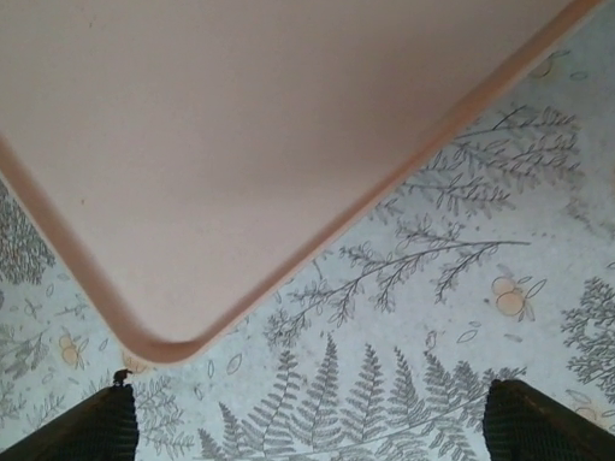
Q1. Point (489, 225) — depth?
(A) 19.2 cm
(B) 162.1 cm
(C) 79.5 cm
(D) 39.0 cm
A1. (A)

Q2. What is the Euclidean distance between point (467, 164) and point (448, 384)?
(A) 5.6 cm
(B) 9.3 cm
A2. (B)

Q3. Between point (489, 225) and point (549, 159), how far is it?
(A) 3.4 cm
(B) 6.7 cm
A3. (A)

Q4. what depth is point (580, 336) at
(A) 5.4 cm
(B) 9.9 cm
(C) 18.3 cm
(D) 33.5 cm
A4. (C)

Q5. Camera distance of point (467, 164)?
(A) 10.6 cm
(B) 19.3 cm
(C) 35.5 cm
(D) 65.0 cm
A5. (B)

Q6. how far away is point (1, 77) from point (491, 34)
(A) 47.5 cm
(B) 25.1 cm
A6. (B)

Q7. Find which of point (1, 77) and point (448, 384) lies farther from the camera.
(A) point (448, 384)
(B) point (1, 77)
A7. (B)

